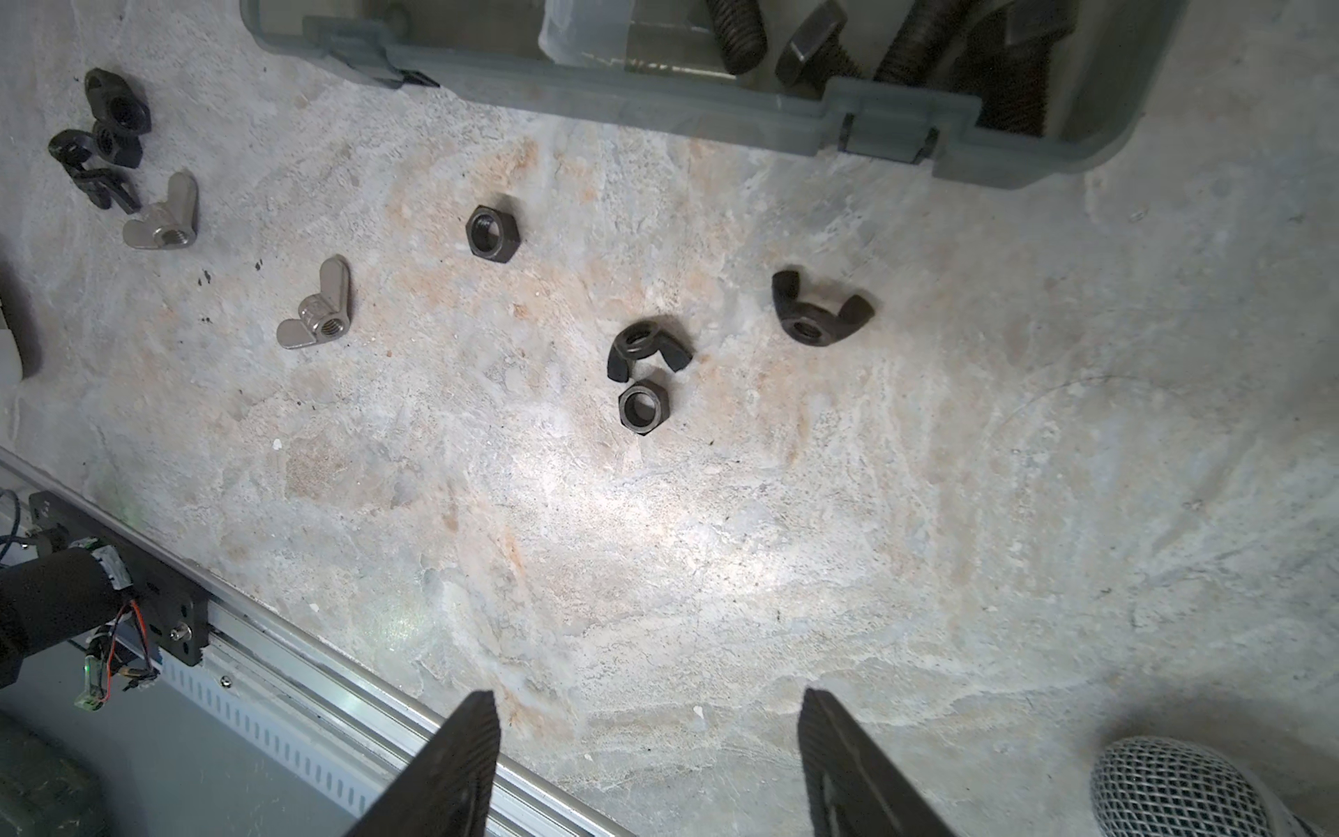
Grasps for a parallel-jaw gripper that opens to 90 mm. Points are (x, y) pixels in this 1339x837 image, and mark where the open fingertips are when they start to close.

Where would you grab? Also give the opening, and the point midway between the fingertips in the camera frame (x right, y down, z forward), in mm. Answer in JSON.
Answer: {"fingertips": [[494, 287], [506, 183]], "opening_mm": 44, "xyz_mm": [-70, -93, 220]}

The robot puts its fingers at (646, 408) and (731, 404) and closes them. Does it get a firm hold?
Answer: No

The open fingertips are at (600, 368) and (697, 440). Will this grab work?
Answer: No

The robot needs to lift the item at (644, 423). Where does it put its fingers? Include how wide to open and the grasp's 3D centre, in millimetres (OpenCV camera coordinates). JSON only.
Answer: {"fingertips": [[593, 407], [706, 399]], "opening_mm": 56, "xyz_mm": [0, -19, 216]}

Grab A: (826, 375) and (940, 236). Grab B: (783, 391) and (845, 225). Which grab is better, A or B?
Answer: B

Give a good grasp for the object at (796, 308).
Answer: [[790, 370], [837, 261]]

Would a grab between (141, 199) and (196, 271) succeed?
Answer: Yes

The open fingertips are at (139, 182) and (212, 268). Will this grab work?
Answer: Yes

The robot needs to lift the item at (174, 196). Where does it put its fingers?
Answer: [[156, 179], [190, 264]]

